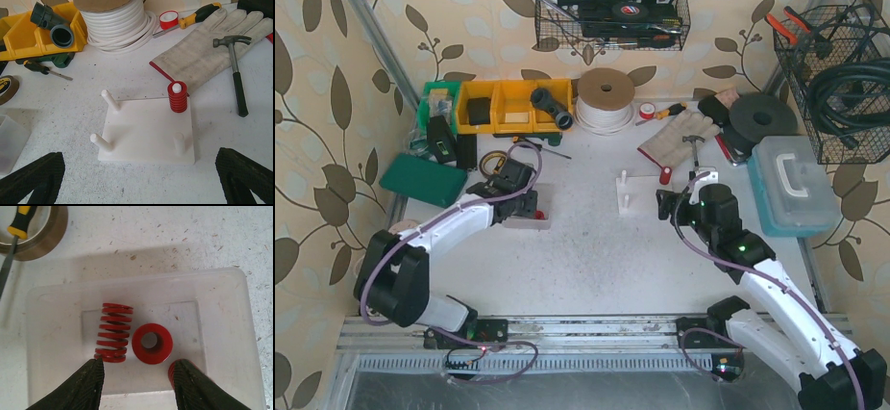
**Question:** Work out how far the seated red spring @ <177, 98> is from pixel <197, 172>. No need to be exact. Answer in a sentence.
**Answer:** The segment joining the seated red spring @ <177, 98> and pixel <197, 172> has a length of 114 millimetres.

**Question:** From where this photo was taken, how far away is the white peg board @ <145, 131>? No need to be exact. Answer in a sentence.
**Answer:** The z-distance from the camera to the white peg board @ <145, 131> is 289 millimetres.

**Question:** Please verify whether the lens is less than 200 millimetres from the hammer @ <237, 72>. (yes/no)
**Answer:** No

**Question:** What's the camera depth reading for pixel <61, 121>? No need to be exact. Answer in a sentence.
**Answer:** The range from the camera to pixel <61, 121> is 365 millimetres.

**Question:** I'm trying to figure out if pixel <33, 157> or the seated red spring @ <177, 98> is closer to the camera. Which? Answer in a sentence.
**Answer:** Comparing pixel <33, 157> with the seated red spring @ <177, 98>, the nearer to the camera is the seated red spring @ <177, 98>.

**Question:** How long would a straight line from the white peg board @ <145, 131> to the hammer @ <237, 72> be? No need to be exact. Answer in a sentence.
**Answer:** The distance from the white peg board @ <145, 131> to the hammer @ <237, 72> is 193 millimetres.

